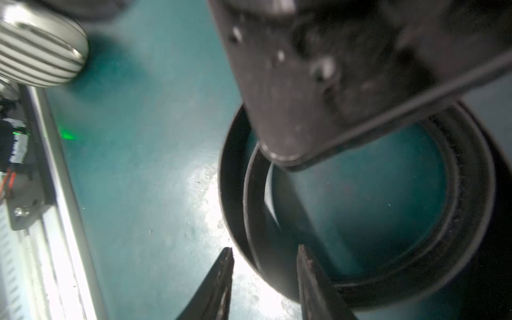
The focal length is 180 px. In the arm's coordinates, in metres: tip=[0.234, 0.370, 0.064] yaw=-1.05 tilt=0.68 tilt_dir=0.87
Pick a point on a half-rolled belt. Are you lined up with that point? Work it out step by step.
Half-rolled belt: at (468, 211)
Going straight down, the gripper lands at: (275, 236)
Offset right in the picture ≈ 0.119 m
Offset up in the picture ≈ 0.024 m
Picture right, in the arm's axes = (cos(yaw), sin(yaw)) = (cos(-1.05), sin(-1.05)) = (0.498, -0.867)
Picture up, in the arm's axes = (-sin(yaw), cos(yaw)) = (0.867, 0.498)
Move = offset right × picture right + offset up × picture up = 0.119 × (0.498, -0.867) + 0.024 × (0.867, 0.498) = (0.080, -0.091) m
New position = tip + move = (0.234, 0.370) + (0.080, -0.091) = (0.314, 0.279) m
Length of the move = √(0.080² + (-0.091)²) = 0.121 m
Lined up (within 0.02 m)? 0.121 ≥ 0.02, so no
